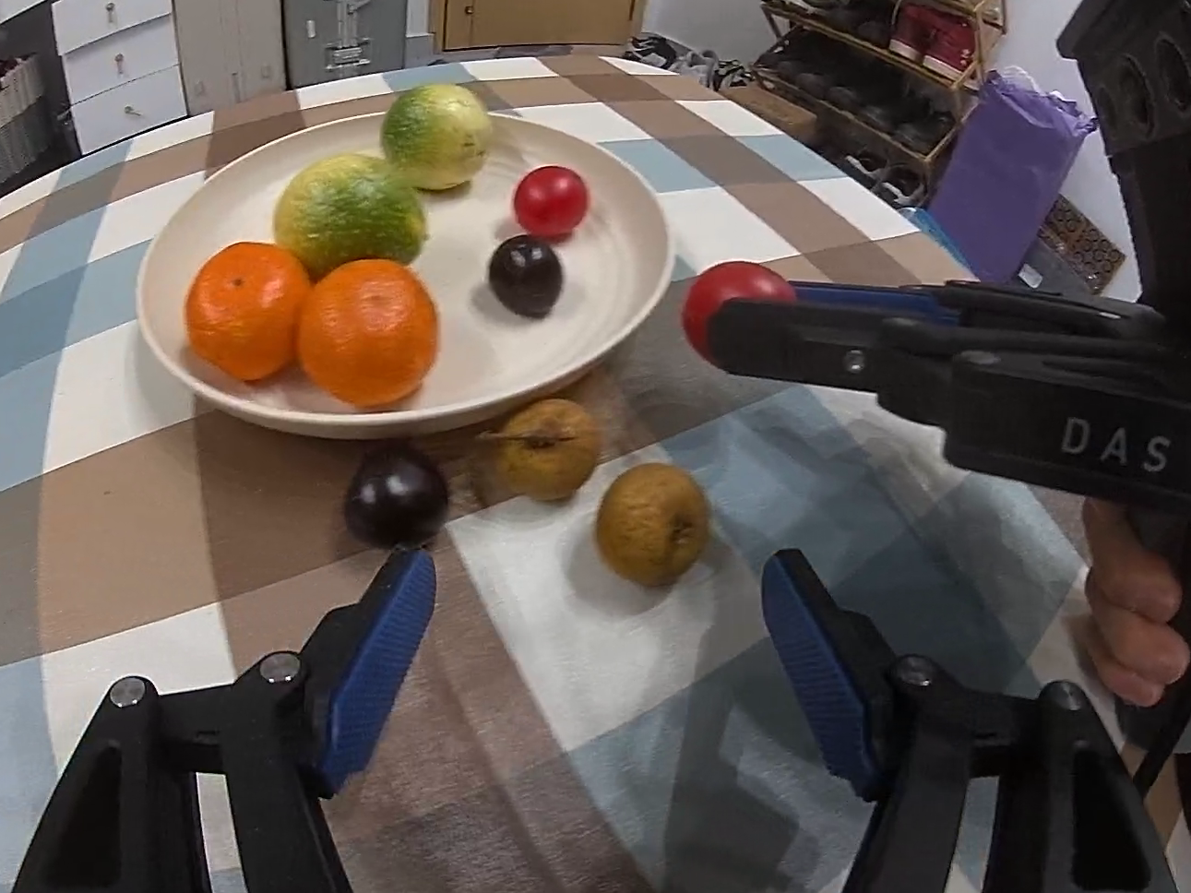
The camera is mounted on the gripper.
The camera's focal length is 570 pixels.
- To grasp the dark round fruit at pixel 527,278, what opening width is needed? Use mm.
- roughly 25 mm
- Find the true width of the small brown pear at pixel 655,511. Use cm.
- roughly 2.7 cm
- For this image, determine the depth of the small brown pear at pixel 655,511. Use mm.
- roughly 122 mm
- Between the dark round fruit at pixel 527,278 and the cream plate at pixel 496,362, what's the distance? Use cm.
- roughly 2.9 cm
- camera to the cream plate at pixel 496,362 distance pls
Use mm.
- roughly 175 mm
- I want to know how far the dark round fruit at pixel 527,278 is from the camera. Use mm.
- roughly 178 mm
